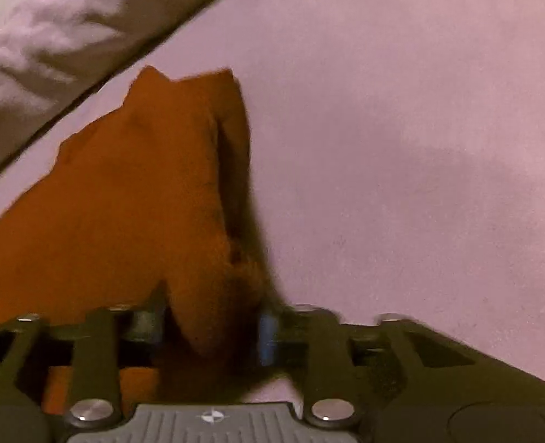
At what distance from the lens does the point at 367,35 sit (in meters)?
0.230

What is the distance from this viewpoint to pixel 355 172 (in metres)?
0.178

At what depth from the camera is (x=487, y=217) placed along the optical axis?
0.444ft

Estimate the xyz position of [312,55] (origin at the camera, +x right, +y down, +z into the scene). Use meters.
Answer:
(0.028, -0.104, 0.243)

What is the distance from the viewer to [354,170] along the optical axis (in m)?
0.179

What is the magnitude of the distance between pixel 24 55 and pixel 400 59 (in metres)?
0.384

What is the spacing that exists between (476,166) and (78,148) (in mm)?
294

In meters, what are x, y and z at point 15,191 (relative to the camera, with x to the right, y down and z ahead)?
(-0.265, -0.028, 0.364)

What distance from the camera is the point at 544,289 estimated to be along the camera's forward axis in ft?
0.365

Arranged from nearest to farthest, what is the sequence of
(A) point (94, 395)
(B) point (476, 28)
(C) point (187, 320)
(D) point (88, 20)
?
(A) point (94, 395) < (C) point (187, 320) < (B) point (476, 28) < (D) point (88, 20)

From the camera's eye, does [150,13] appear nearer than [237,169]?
No

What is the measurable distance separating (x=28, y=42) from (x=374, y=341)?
0.449m

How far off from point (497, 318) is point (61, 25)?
0.449 meters

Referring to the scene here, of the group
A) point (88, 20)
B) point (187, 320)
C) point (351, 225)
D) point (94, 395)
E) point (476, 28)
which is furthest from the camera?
point (88, 20)

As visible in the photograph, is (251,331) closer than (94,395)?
No

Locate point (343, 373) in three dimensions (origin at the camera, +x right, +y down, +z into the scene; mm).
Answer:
(14, 28, 73)

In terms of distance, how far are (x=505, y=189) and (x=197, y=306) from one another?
0.388ft

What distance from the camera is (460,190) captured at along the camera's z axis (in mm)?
147

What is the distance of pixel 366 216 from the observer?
16.3cm

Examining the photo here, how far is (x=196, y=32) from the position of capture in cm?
35.3

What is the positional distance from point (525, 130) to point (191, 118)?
0.491 feet

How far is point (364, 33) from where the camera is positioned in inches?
9.15

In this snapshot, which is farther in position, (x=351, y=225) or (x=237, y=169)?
(x=237, y=169)
